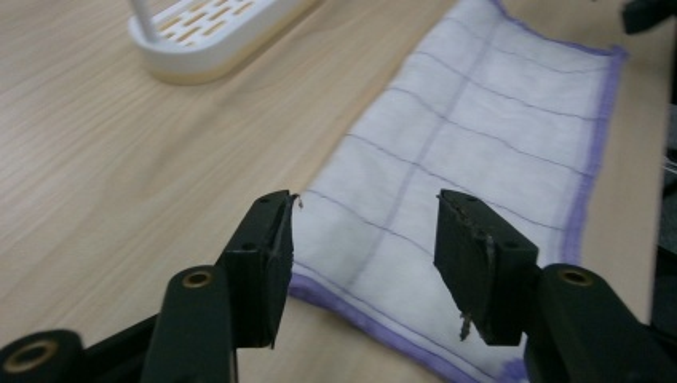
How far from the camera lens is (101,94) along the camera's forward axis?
21.4 centimetres

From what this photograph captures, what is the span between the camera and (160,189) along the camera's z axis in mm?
181

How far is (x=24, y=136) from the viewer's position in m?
0.192

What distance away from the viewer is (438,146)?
209mm

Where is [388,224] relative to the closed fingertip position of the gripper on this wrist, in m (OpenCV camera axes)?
(0.016, 0.009, 0.065)

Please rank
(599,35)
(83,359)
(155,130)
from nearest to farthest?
(83,359) → (155,130) → (599,35)

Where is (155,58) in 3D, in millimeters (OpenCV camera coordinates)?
(-111, -81, 209)

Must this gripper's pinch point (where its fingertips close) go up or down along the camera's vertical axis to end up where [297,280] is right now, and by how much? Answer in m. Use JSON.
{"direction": "down", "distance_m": 0.033}

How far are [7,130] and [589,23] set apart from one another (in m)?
0.437

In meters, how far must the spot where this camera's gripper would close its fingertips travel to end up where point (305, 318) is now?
0.066

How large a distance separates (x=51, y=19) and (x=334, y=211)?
256 millimetres

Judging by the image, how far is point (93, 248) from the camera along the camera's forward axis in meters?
0.161

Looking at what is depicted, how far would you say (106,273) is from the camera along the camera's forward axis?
15.5 centimetres

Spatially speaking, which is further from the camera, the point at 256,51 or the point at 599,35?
the point at 599,35

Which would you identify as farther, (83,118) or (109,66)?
(109,66)

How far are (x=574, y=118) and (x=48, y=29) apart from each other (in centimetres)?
37.1

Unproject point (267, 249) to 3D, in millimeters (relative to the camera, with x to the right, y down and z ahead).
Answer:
(-15, 13, 75)

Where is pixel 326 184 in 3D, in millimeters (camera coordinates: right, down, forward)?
(-7, -4, 189)

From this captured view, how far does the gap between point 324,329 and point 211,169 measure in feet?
0.341

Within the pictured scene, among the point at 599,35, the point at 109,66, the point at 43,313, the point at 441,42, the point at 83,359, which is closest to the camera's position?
the point at 83,359

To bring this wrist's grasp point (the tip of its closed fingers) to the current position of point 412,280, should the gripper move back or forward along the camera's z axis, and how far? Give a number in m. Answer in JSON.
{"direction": "forward", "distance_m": 0.050}

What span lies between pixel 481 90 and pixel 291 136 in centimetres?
13.7

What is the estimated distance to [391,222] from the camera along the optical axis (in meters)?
0.179

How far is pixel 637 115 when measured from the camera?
0.243 m

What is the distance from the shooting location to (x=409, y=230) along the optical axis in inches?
6.99

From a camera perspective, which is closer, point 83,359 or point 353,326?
point 83,359

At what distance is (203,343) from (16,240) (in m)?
0.169
